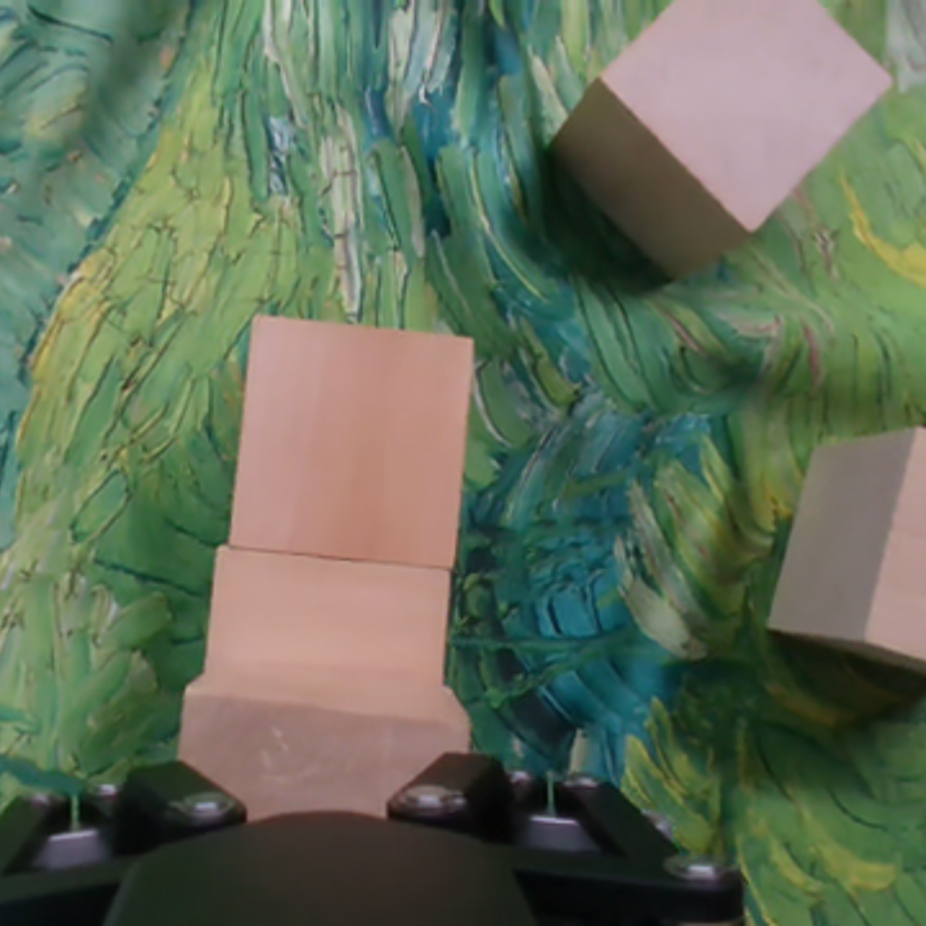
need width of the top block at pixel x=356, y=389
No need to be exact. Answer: 0.06 metres
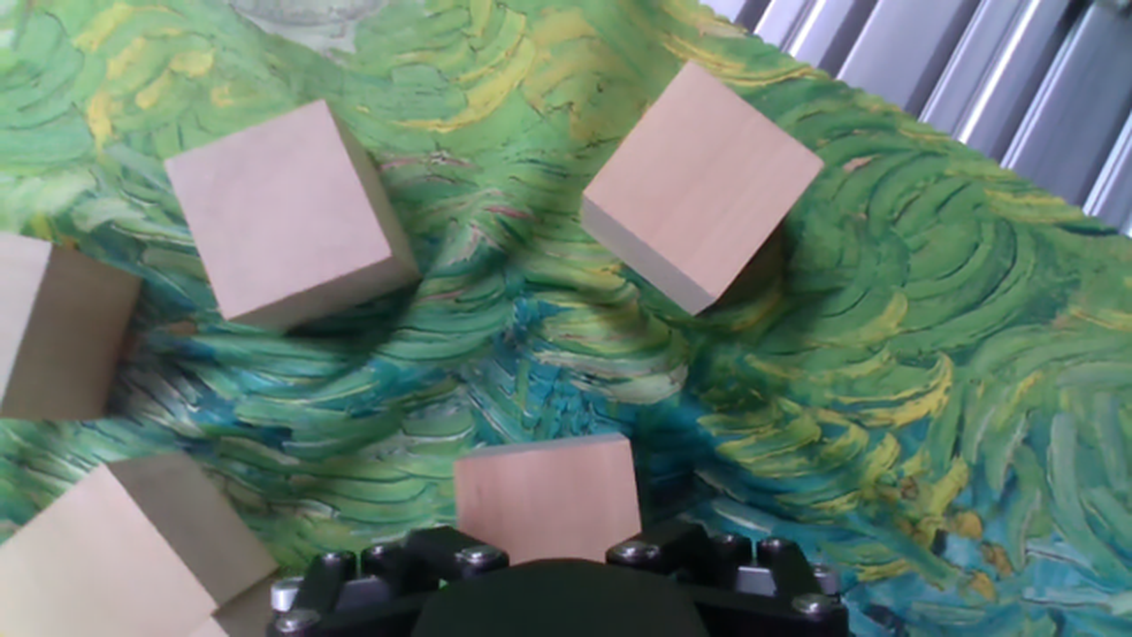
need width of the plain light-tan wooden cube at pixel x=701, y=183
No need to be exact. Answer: 0.06 metres
